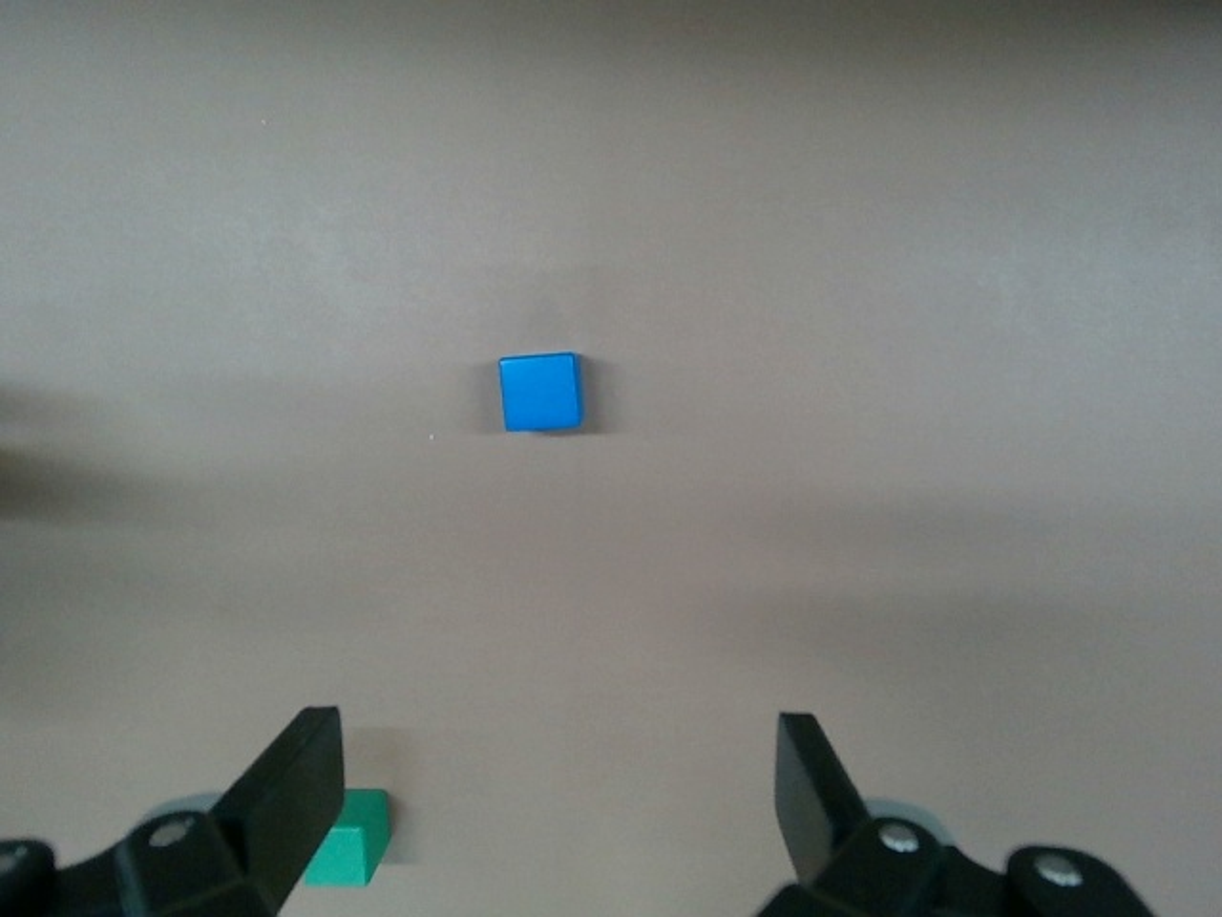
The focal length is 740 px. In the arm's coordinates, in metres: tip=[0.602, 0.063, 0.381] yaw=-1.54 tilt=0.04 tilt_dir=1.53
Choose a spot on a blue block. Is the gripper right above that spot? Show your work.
Blue block: at (541, 383)
Spot straight below the gripper: (616, 483)
Offset right in the picture ≈ -0.048 m
Offset up in the picture ≈ 0.075 m
Picture right, in the arm's axes = (cos(yaw), sin(yaw)) = (cos(-1.54), sin(-1.54)) = (0.031, -1.000)
Picture up, in the arm's axes = (-sin(yaw), cos(yaw)) = (1.000, 0.031)
Move = offset right · picture right + offset up · picture up = -0.048 · (0.031, -1.000) + 0.075 · (1.000, 0.031) = (0.074, 0.050) m
Goal = tip + move = (0.602, 0.063) + (0.074, 0.050) = (0.676, 0.113) m
Distance to move = √(0.074² + 0.050²) = 0.089 m
Lined up (within 0.02 m)? 0.089 ≥ 0.02, so no
